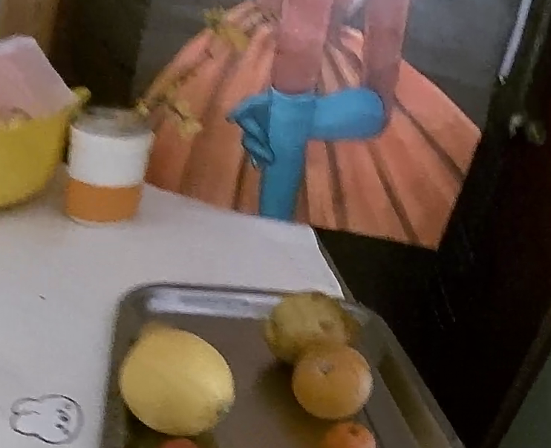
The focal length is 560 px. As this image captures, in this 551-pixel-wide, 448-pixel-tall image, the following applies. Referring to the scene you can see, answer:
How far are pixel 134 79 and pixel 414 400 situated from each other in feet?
2.239

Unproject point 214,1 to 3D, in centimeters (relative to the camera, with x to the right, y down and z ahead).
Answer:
(-9.5, -35.1, 81.1)

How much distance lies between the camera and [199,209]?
643 mm

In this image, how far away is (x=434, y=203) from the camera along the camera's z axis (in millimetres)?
998

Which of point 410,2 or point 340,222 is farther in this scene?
point 340,222

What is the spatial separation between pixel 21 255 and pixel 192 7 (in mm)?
525

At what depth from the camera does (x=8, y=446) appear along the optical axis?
0.799ft

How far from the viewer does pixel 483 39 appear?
89.6 cm

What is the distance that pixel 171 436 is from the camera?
0.280m

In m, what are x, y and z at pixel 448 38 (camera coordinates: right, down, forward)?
(0.293, -0.332, 0.887)

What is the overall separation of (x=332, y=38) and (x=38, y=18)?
465 mm

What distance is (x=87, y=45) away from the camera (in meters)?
0.803

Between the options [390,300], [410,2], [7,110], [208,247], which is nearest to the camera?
[7,110]

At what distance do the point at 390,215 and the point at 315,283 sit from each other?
19.77 inches

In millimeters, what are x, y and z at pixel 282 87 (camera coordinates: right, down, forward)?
(11, -224, 879)

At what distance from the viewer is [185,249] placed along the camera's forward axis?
52.9cm

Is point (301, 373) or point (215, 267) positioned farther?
point (215, 267)

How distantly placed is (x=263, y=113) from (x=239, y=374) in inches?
23.79

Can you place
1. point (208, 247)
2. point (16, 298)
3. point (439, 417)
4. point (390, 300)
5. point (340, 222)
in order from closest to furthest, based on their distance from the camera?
1. point (439, 417)
2. point (16, 298)
3. point (208, 247)
4. point (340, 222)
5. point (390, 300)

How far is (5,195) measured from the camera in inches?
19.26

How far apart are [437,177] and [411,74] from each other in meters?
0.200

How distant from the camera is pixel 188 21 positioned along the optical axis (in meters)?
0.817
